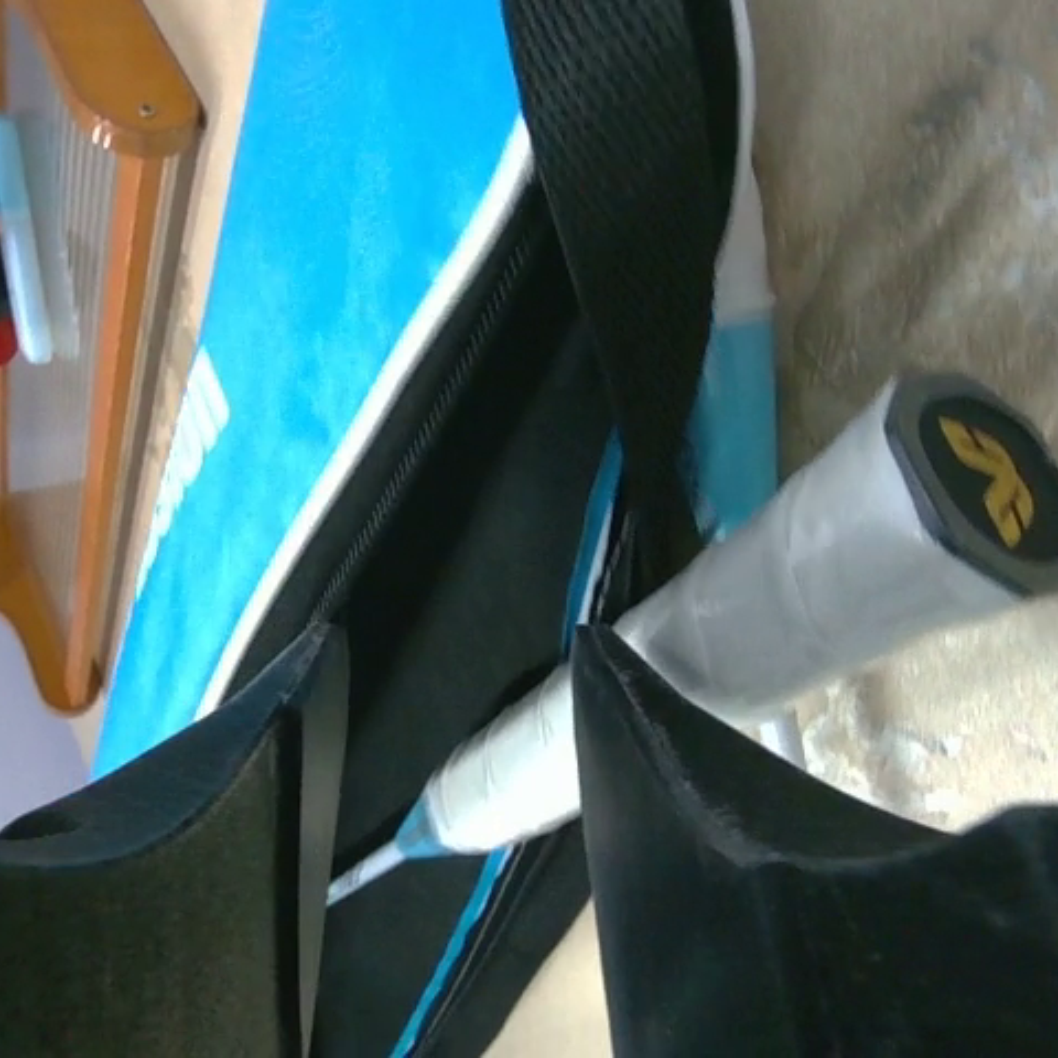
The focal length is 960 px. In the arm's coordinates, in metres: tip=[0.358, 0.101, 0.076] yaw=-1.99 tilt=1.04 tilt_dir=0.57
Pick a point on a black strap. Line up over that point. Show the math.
Black strap: at (624, 60)
Where the gripper would land: (737, 546)
Error right in the image ≈ 0.023 m (as if seen from straight overhead; perspective puts the point's pixel left of the landing spot)
Error up in the image ≈ 0.081 m
Image right, in the arm's axes = (cos(yaw), sin(yaw)) = (cos(-1.99), sin(-1.99)) = (-0.407, -0.913)
Image up, in the arm's axes = (-sin(yaw), cos(yaw)) = (0.913, -0.407)
Move = error right · image right + error up · image up = 0.023 · (-0.407, -0.913) + 0.081 · (0.913, -0.407) = (0.065, -0.054) m
New position = tip + move = (0.358, 0.101) + (0.065, -0.054) = (0.423, 0.047) m
Length of the move = √(0.065² + (-0.054)²) = 0.085 m
Lined up to begin with (within 0.02 m)? 0.085 ≥ 0.02, so no
